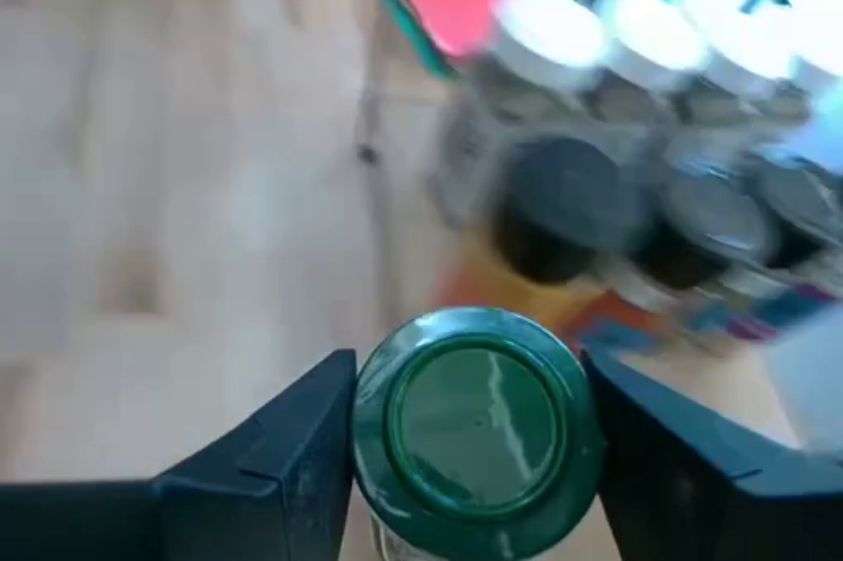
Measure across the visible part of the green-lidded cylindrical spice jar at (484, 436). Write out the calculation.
Actual size: about 4.2 cm
Edge pixels: (352, 441), (601, 433)
Size in the image = sqrt((601 - 352)^2 + (441 - 433)^2) = 249 px
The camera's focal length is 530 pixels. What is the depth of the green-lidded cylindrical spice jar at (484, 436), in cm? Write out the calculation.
Depth = focal length * actual size / size in the image = 530 * 4.2 / 249 = 8.9 cm
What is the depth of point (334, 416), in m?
0.08
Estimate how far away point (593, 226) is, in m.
0.15
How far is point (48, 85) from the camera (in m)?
0.32
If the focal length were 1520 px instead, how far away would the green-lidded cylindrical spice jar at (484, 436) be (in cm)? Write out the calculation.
Depth = focal length * actual size / size in the image = 1520 * 4.2 / 249 = 25.6 cm
